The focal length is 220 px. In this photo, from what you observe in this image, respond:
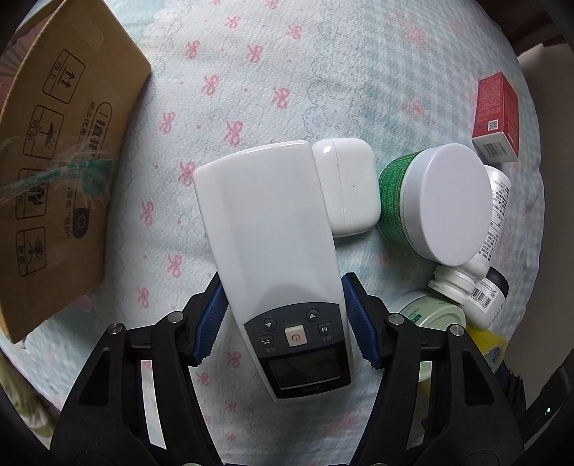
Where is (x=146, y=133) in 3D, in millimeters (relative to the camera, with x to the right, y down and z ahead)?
(-95, -59, 119)

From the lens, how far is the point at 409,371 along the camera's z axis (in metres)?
0.05

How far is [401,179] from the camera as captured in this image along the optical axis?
0.11 meters

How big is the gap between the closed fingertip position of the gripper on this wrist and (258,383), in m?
0.10

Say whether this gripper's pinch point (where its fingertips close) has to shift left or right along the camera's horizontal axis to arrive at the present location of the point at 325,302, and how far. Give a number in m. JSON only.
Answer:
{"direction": "right", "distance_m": 0.019}

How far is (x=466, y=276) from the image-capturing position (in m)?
0.12

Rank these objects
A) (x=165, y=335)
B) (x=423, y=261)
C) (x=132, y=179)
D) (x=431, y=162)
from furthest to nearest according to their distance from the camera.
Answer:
(x=423, y=261)
(x=132, y=179)
(x=431, y=162)
(x=165, y=335)

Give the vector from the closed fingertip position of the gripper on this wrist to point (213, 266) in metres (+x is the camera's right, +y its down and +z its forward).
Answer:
(-0.047, -0.005, 0.003)

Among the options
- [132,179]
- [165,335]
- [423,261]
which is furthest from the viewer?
[423,261]

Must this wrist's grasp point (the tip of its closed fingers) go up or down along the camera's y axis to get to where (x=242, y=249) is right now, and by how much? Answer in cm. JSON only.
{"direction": "up", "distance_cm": 2.1}

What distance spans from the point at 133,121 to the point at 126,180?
4.3 cm

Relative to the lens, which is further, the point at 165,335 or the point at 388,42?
the point at 388,42

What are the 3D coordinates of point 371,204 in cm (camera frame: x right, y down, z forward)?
(5.0, -0.9, 12.4)

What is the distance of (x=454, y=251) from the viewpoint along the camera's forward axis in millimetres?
96

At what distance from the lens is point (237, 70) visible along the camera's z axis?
120 mm

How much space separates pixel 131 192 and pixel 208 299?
0.09 m

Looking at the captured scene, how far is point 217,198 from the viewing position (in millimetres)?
97

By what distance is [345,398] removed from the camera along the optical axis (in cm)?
14.9

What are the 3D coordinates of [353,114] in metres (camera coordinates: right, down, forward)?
(0.044, -0.070, 0.132)

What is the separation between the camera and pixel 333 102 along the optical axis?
13.0cm

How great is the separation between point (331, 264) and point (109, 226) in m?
0.15

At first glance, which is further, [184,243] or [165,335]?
[184,243]

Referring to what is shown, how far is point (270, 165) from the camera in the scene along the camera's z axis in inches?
3.83

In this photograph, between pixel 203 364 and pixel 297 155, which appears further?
pixel 203 364

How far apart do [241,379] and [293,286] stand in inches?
4.27

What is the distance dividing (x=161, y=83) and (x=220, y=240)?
0.12m

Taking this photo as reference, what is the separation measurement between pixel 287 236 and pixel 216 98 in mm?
100
